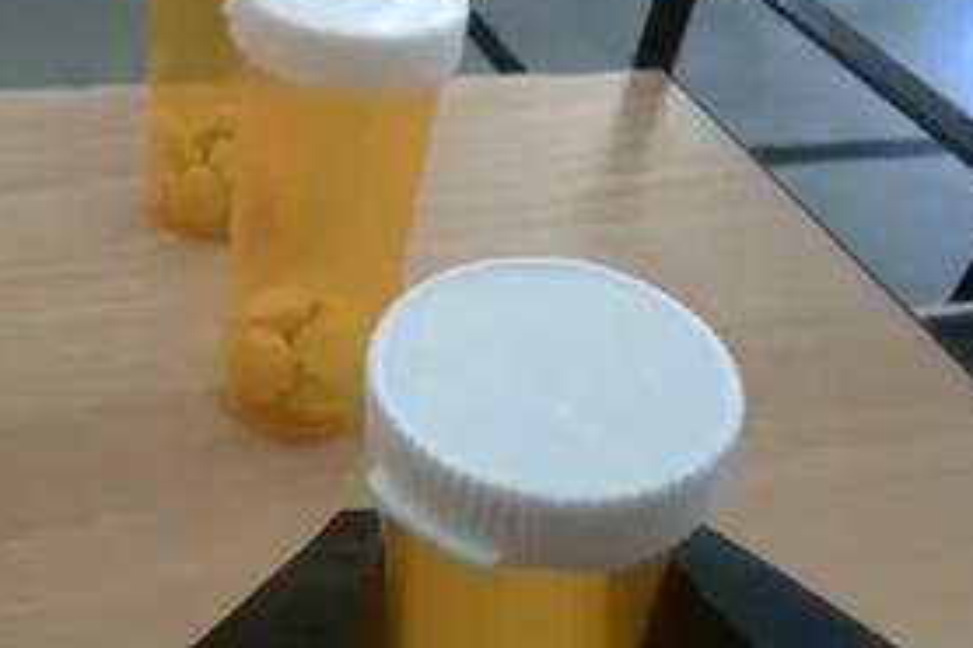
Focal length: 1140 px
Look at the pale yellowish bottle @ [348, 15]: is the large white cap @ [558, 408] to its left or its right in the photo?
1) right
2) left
1
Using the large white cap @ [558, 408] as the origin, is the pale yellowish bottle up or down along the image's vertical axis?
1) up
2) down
1
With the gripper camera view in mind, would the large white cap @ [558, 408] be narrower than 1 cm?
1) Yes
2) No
2
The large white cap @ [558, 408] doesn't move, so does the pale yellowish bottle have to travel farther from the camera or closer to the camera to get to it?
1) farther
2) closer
2
